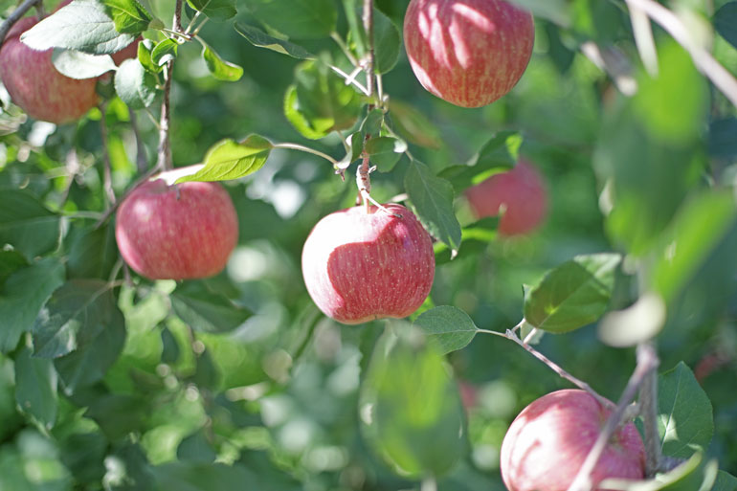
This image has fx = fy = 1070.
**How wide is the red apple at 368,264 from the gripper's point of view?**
roughly 0.084 meters

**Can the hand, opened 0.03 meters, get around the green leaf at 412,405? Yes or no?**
no

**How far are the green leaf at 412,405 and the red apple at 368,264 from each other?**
roughly 0.206 meters

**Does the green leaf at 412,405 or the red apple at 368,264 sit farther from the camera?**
the red apple

